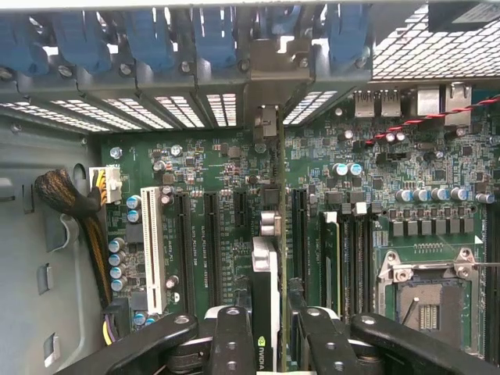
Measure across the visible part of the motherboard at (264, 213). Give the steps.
True size ≈ 26.7 cm
Edges: (118, 202), (486, 231)
Apparent size = √((486 - 118)² + (231 - 202)²) = 369 px
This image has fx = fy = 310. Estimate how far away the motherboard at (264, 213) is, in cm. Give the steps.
Distance from the camera = focal length · true size / apparent size = 310 · 26.7 / 369 = 22.4 cm
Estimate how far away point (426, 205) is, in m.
0.221
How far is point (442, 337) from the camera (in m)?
0.226
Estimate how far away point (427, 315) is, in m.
0.225
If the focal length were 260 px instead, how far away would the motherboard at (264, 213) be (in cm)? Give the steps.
Distance from the camera = focal length · true size / apparent size = 260 · 26.7 / 369 = 18.8 cm
